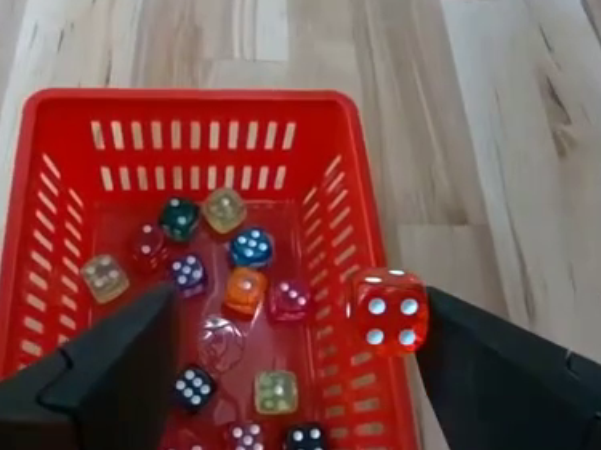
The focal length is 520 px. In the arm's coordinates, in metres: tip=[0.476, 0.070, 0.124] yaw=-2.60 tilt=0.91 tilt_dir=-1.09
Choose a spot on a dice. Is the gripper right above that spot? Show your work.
Dice: pixel (390, 311)
Going straight down, the gripper lands at: (263, 412)
Offset right in the image ≈ 0.015 m
Offset up in the image ≈ -0.003 m
Image right, in the arm's axes = (cos(yaw), sin(yaw)) = (cos(-2.60), sin(-2.60)) = (-0.857, -0.516)
Image up, in the arm's axes = (-sin(yaw), cos(yaw)) = (0.516, -0.857)
Move = offset right · image right + offset up · image up = 0.015 · (-0.857, -0.516) + (-0.003) · (0.516, -0.857) = (-0.014, -0.005) m
Target = tip + move = (0.476, 0.070) + (-0.014, -0.005) = (0.462, 0.065) m
Distance to move = √((-0.014)² + (-0.005)²) = 0.015 m
Lined up (within 0.02 m)? 0.015 < 0.02, so yes
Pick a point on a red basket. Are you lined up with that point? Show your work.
Red basket: pixel (199, 175)
Going straight down, the gripper lands at: (263, 412)
Offset right in the image ≈ -0.026 m
Offset up in the image ≈ 0.088 m
Image right, in the arm's axes = (cos(yaw), sin(yaw)) = (cos(-2.60), sin(-2.60)) = (-0.857, -0.516)
Image up, in the arm's axes = (-sin(yaw), cos(yaw)) = (0.516, -0.857)
Move = offset right · image right + offset up · image up = -0.026 · (-0.857, -0.516) + 0.088 · (0.516, -0.857) = (0.068, -0.062) m
Target = tip + move = (0.476, 0.070) + (0.068, -0.062) = (0.544, 0.008) m
Distance to move = √(0.068² + (-0.062)²) = 0.092 m
Lined up (within 0.02 m)? 0.092 ≥ 0.02, so no
